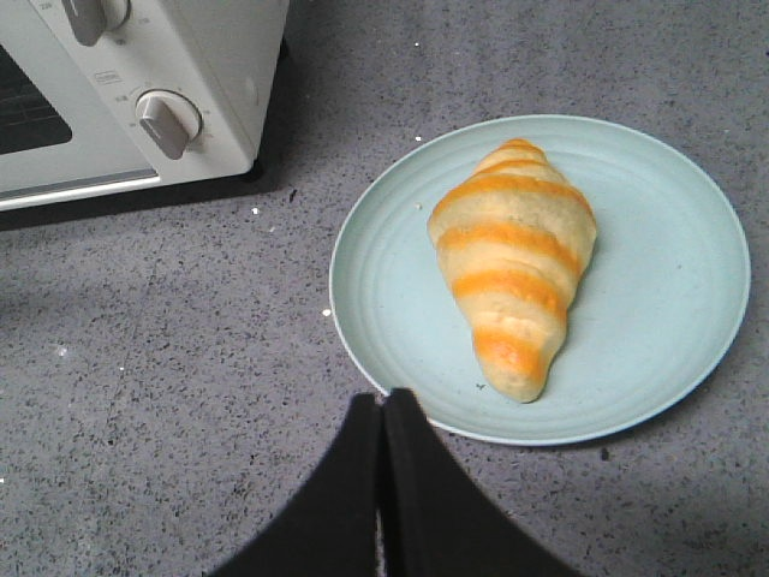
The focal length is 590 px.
[request] Which side of the pale blue round plate at column 657, row 309 would you tap to send it toward the middle of the picture, left or right?
[reply] right
[request] If each half of the frame held a separate inventory, which half's inventory, left or right, would contain the pale blue round plate at column 657, row 309?
[reply] right
